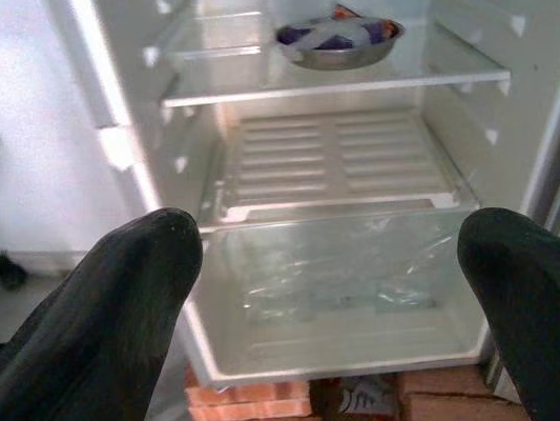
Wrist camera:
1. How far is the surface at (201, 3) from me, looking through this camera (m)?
0.599
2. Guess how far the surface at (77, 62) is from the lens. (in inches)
13.0
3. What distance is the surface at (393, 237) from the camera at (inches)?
22.4
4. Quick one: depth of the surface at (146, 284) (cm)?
7.6
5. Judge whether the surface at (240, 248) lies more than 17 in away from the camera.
yes
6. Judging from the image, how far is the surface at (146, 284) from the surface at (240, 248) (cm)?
51.5
